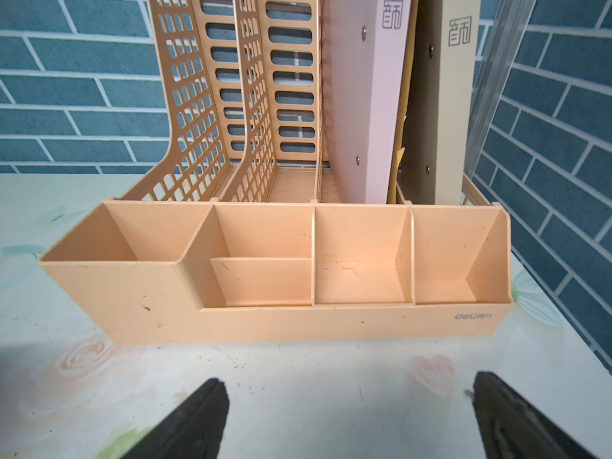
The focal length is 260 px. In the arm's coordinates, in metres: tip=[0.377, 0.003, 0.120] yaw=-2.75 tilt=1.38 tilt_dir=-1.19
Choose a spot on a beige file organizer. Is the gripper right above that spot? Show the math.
Beige file organizer: pixel (300, 268)
Spot straight below the gripper: below the picture
Gap right in the picture ≈ -0.033 m
Gap up in the picture ≈ 0.113 m
Picture right, in the arm's axes = (cos(yaw), sin(yaw)) = (cos(-2.75), sin(-2.75)) = (-0.924, -0.382)
Picture up, in the arm's axes = (-sin(yaw), cos(yaw)) = (0.382, -0.924)
Move = gap right · picture right + gap up · picture up = -0.033 · (-0.924, -0.382) + 0.113 · (0.382, -0.924) = (0.074, -0.092) m
Target = tip + move = (0.377, 0.003) + (0.074, -0.092) = (0.451, -0.089) m
Length of the move = √(0.074² + (-0.092)²) = 0.118 m
Lined up (within 0.02 m)? 0.118 ≥ 0.02, so no
